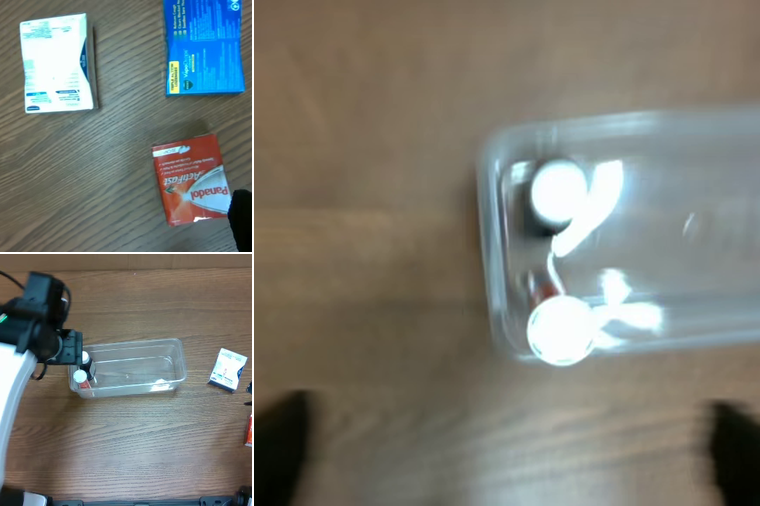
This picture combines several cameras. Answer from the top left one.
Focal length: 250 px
Operator: How wide does the hand have to open to take the red Panadol box @ x=194, y=178 (centimetres)?
Robot: 6.9 centimeters.
Operator: I'm wondering whether the white box @ x=56, y=63 is less wide than 4 centimeters. Answer yes or no.
Robot: No.
Operator: Based on this photo, what's the distance between the blue box @ x=204, y=42 and the red Panadol box @ x=194, y=178 (centimetres)?
Robot: 14.7 centimeters.
Operator: Please report the distance between the lens and the red Panadol box @ x=194, y=178. Report lengths in centimetres.
Robot: 26.6 centimeters.
